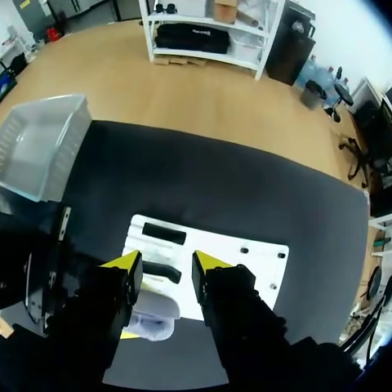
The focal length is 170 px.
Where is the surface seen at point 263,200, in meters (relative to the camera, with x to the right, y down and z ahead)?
(0.129, 0.009, 0.314)

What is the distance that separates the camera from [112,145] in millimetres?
316

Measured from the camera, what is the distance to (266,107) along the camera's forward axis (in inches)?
52.99

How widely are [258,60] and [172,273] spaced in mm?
1937

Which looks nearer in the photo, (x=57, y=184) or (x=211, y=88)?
(x=57, y=184)

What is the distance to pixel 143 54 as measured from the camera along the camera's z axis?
143.4cm

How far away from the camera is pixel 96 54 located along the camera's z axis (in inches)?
56.23

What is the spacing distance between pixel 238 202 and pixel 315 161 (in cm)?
141.9

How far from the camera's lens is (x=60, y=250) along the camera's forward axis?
10.4cm

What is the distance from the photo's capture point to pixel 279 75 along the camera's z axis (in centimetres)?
141.2

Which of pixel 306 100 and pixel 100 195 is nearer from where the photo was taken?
pixel 100 195

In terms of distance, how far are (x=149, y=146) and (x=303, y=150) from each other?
4.715 ft

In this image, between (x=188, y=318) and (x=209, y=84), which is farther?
(x=209, y=84)

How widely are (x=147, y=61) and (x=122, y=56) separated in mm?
387

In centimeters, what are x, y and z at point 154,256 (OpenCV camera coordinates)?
(-6.6, 10.1, 26.7)

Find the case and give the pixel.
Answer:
(154, 318)

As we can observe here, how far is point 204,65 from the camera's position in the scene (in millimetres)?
1431

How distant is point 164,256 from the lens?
0.27 meters
